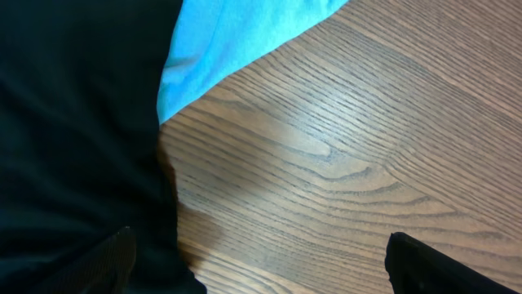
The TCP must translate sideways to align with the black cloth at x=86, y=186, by 12.0 cm left.
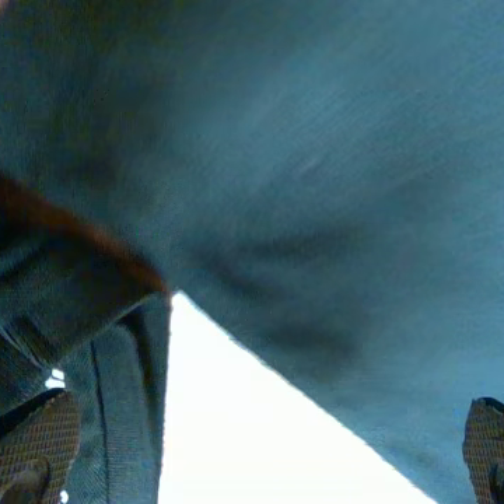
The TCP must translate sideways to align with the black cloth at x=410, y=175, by 3.6 cm right.
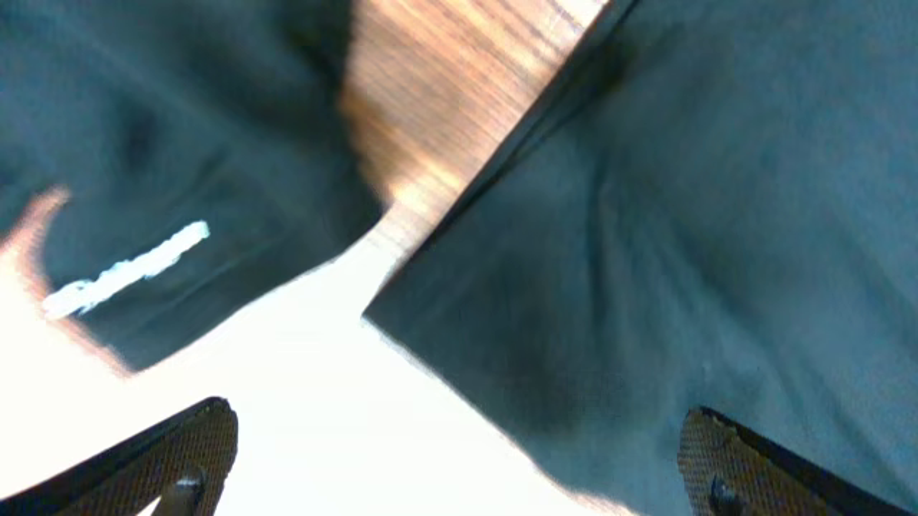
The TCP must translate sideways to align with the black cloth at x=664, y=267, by 7.1 cm right.
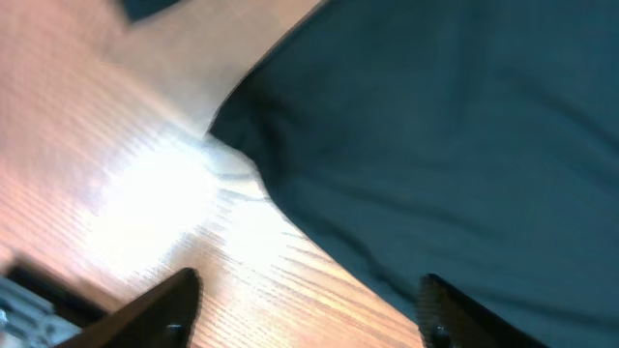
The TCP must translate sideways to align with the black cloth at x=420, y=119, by 7.8 cm right.
